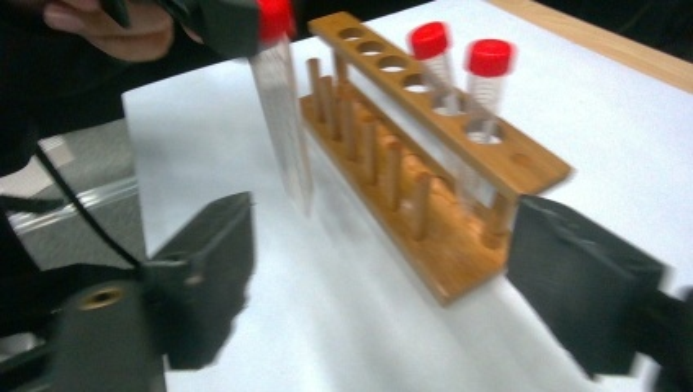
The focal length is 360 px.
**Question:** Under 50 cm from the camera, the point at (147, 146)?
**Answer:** Yep.

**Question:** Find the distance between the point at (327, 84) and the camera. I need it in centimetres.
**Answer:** 27.5 cm.

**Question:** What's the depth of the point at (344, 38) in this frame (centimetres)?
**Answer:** 29.6 cm.

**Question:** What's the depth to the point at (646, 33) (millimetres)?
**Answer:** 1206 mm.

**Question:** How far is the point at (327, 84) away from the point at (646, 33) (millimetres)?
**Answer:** 1472 mm.

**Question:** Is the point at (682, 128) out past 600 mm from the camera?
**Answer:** Nope.

